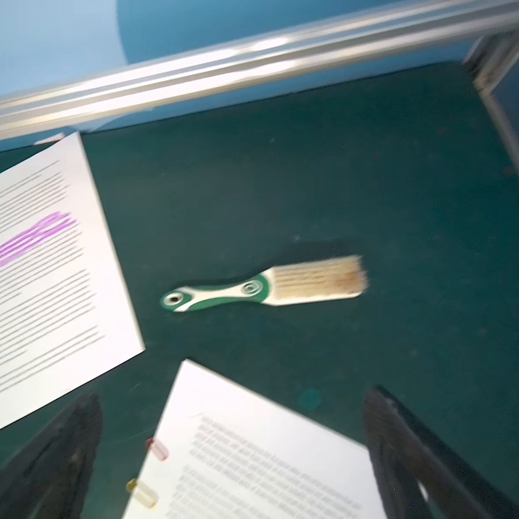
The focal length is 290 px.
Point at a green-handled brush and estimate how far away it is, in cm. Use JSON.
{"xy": [328, 280], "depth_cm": 25.5}
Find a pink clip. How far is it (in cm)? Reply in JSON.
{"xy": [155, 446], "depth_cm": 26.1}
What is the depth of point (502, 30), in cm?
25.0
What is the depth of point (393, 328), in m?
0.26
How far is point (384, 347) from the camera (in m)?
0.26
